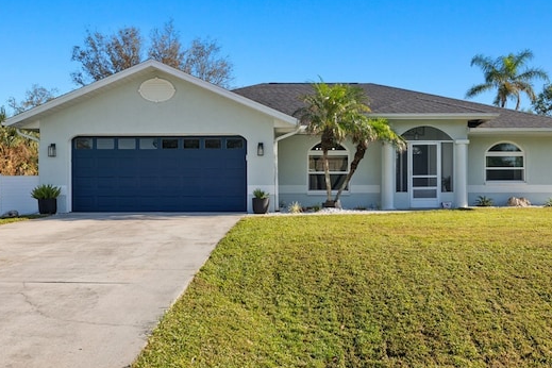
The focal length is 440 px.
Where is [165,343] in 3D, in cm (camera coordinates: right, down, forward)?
(-104, 150, 416)

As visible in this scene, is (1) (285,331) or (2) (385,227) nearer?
(1) (285,331)

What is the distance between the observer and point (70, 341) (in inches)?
164

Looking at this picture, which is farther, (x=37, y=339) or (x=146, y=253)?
(x=146, y=253)

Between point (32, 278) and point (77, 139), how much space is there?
899 cm

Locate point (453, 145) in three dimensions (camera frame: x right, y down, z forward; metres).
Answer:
(6.12, -1.34, 14.87)

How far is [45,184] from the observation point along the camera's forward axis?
1397cm

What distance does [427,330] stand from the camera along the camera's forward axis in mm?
4688

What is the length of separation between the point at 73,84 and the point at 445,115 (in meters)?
28.3

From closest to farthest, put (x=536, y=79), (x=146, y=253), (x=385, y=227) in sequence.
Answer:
(x=146, y=253) → (x=385, y=227) → (x=536, y=79)

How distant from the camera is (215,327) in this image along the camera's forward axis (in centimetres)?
461

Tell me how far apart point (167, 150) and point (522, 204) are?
12451 mm

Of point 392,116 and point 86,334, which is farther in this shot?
point 392,116

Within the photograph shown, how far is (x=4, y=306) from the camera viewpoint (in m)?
5.04

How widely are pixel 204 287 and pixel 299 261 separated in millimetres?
1611

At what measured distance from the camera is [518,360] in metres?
4.19

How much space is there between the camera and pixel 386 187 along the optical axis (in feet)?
48.3

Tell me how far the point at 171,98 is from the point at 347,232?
7.60 metres

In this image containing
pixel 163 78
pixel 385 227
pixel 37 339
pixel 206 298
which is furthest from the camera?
pixel 163 78

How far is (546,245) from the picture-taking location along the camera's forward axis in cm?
717

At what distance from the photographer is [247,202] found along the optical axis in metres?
13.8

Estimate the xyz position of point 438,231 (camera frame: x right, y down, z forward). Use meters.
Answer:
(3.28, 0.95, 8.69)

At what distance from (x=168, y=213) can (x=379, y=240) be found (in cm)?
771
